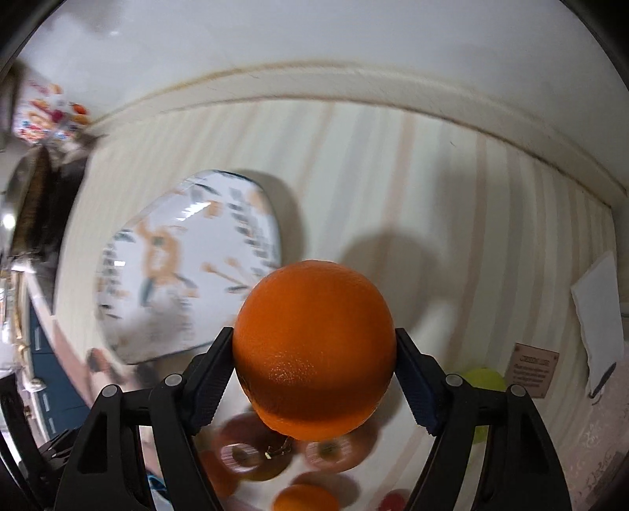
Find the distance between point (170, 210) and the camera. Use millimetres.
197mm.

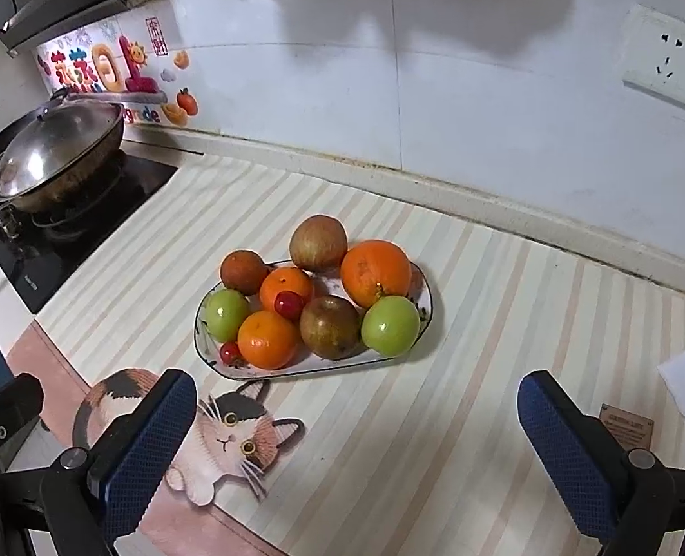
Find the distance between point (188, 310) and the camera. Use millimetres.
504mm.

